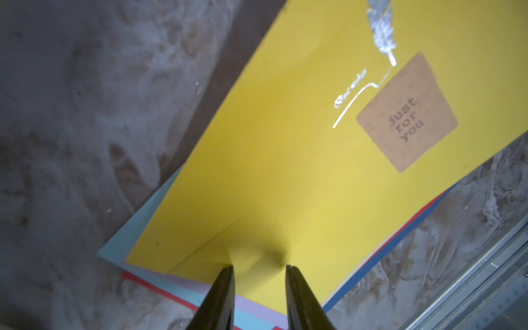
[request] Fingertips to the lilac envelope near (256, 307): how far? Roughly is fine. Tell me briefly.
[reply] The distance from the fingertips to the lilac envelope near (256, 307) is 0.02 metres.
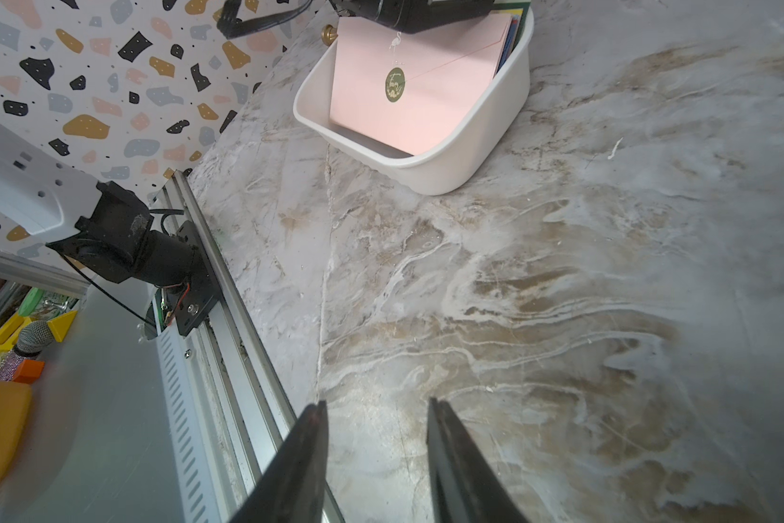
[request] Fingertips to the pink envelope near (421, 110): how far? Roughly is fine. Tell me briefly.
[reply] The distance from the fingertips to the pink envelope near (421, 110) is 0.27 metres.
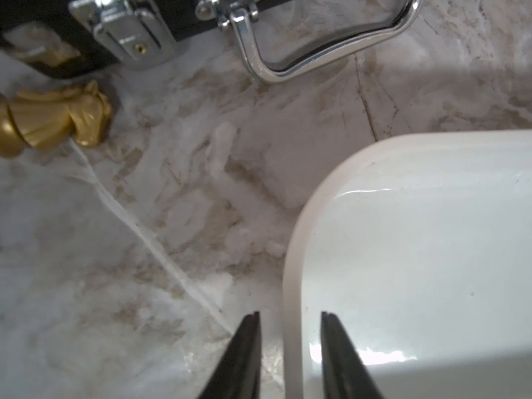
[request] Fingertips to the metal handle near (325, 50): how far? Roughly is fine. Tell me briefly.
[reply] The distance from the fingertips to the metal handle near (325, 50) is 0.13 metres.
